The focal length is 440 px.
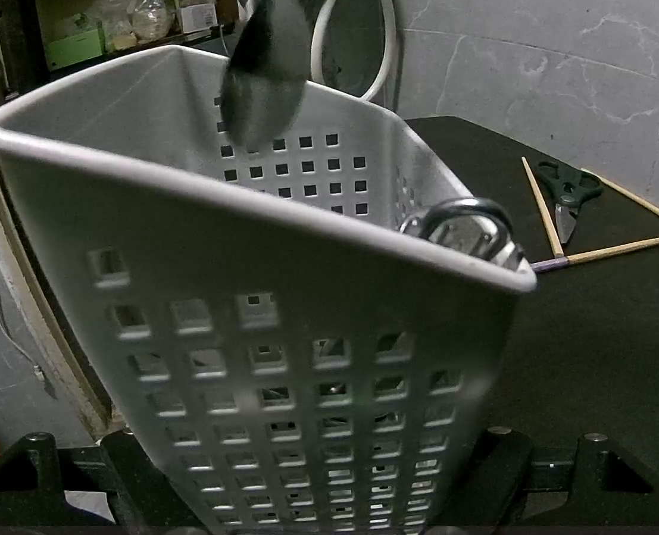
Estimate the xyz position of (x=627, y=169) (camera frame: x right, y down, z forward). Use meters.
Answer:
(0.332, -0.116, 0.410)

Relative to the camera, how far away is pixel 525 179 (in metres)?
0.46

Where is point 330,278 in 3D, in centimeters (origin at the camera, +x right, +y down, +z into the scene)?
(0.0, 0.1, 5.7)

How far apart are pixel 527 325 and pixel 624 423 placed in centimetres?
9.1

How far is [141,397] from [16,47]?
167.7 cm

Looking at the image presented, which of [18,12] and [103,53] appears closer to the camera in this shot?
[18,12]

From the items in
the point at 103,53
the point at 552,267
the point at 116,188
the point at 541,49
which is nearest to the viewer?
the point at 116,188

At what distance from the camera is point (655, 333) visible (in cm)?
24.4

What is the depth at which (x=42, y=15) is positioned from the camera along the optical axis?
1422 millimetres

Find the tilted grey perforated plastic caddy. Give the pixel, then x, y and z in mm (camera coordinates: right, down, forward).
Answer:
[253,262], at (-10, -1, 56)

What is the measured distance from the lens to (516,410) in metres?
0.21

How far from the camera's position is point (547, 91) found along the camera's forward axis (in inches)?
19.36

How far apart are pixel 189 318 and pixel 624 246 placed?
0.39 meters

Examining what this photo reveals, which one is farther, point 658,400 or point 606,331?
point 606,331

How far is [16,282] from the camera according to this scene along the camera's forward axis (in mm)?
781

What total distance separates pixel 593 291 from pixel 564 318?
47 millimetres

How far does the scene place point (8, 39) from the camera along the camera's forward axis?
108.3cm

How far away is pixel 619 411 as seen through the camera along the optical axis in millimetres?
198

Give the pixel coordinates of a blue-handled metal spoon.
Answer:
(262, 96)
